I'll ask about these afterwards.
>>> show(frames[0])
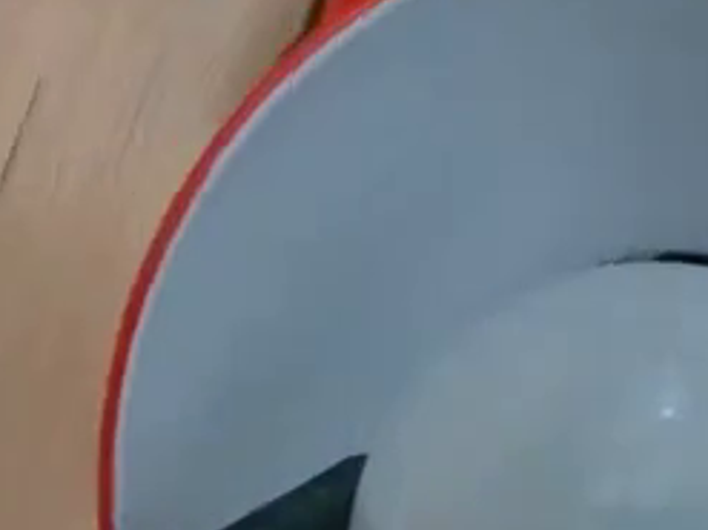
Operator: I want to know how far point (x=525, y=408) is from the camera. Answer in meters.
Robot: Looks like 0.076 meters.
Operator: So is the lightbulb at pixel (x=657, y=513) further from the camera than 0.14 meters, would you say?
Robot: No.
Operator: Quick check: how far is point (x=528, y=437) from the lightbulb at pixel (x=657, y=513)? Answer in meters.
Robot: They're about 0.012 meters apart.
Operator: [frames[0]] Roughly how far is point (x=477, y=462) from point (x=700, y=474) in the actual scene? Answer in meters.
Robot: About 0.019 meters, straight-line.
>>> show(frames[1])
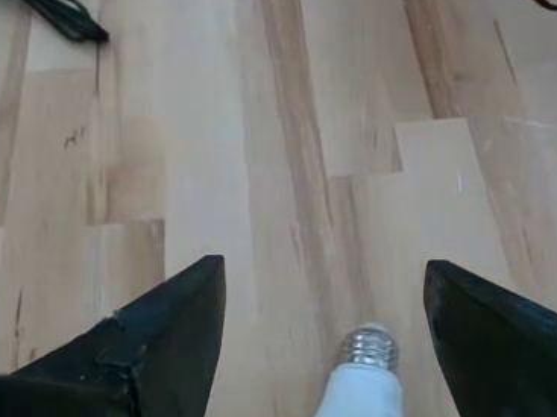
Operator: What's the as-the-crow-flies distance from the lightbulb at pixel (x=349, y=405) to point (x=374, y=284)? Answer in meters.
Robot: I get 0.072 meters.
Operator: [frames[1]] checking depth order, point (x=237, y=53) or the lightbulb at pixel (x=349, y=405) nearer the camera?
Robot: The lightbulb at pixel (x=349, y=405) is closer.
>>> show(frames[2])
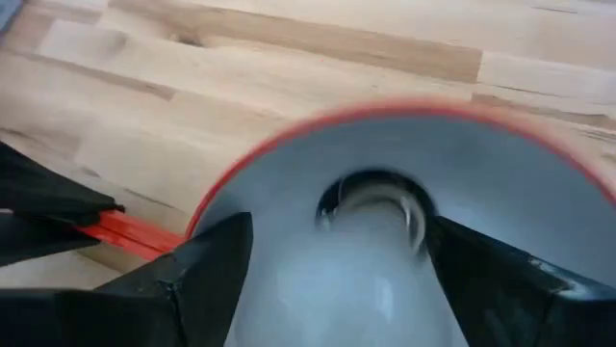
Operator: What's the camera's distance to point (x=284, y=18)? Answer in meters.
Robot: About 0.270 meters from the camera.
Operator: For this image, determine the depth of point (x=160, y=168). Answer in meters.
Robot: Point (x=160, y=168) sits about 0.249 meters away.
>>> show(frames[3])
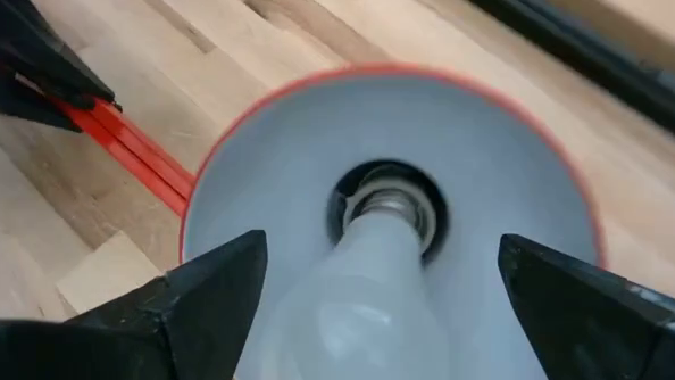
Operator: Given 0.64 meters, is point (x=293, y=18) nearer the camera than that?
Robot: Yes.
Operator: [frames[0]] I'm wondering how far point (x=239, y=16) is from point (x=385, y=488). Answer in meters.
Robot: I get 0.121 meters.
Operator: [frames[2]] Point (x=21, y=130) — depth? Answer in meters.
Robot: Point (x=21, y=130) sits about 0.287 meters away.
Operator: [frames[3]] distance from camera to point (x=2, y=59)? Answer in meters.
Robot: The camera is 0.207 meters from point (x=2, y=59).
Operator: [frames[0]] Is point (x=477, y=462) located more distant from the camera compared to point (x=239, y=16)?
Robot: No.
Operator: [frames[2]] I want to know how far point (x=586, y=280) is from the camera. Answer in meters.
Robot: 0.064 meters.
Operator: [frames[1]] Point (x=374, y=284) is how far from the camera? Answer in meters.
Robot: The depth is 0.256 meters.
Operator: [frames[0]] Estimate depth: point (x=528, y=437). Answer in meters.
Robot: Around 0.075 meters.
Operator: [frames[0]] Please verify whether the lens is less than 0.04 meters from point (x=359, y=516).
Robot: No.
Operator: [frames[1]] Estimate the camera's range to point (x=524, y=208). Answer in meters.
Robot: That's 0.271 meters.
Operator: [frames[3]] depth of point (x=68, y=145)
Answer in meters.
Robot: Depth: 0.247 meters.
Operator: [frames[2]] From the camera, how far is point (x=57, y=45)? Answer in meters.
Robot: The camera is 0.314 meters from point (x=57, y=45).
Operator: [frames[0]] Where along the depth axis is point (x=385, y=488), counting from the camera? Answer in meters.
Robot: Estimated at 0.082 meters.
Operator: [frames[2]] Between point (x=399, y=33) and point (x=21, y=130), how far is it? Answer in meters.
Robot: approx 0.349 meters
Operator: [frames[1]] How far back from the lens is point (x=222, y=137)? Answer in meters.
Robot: Close to 0.290 meters.
